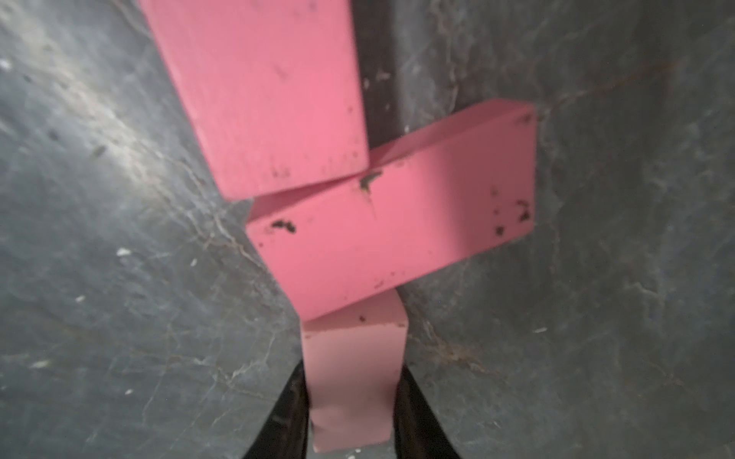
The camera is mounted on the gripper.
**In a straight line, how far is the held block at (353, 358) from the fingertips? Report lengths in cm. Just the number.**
2.8

